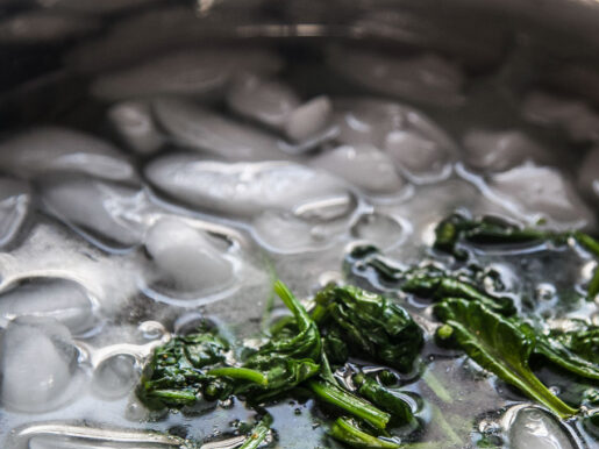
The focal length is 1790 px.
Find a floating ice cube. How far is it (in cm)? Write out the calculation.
Location: (250, 185)
Edges: (145, 173), (353, 198)
Apparent span = √((353 - 145)² + (198 - 173)²) = 209 px
Actual span ≈ 5.8 cm
Depth = focal length × actual span / apparent span = 1790 × 5.8 / 209 = 49.7 cm
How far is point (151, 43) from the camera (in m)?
0.553
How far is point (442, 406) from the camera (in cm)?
43.6
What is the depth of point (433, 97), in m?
0.550
